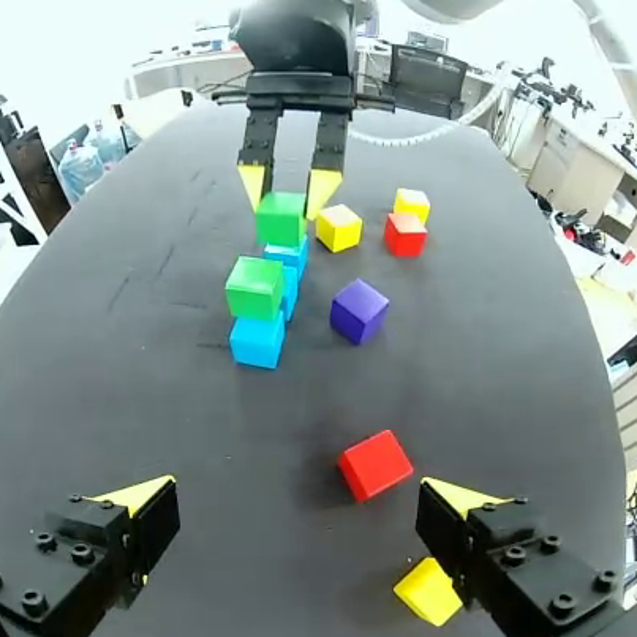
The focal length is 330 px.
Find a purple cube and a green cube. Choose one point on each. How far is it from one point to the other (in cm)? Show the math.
Purple cube: pixel (361, 305), depth ~ 22.8 cm
Green cube: pixel (255, 286), depth ~ 19.8 cm
Offset across the image ~ 7.1 cm
Depth offset = 22.8 - 19.8 = 3.0 cm
Straight-line distance = sqrt(offset across the image**2 + depth offset**2) = sqrt(7.1**2 + 3.0**2) = 7.7 cm
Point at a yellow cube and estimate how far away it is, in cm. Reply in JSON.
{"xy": [339, 226], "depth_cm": 27.4}
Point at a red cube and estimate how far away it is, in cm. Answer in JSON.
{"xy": [373, 465], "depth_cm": 17.3}
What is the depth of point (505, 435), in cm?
20.8
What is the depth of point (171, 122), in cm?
52.4
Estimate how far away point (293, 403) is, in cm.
22.3
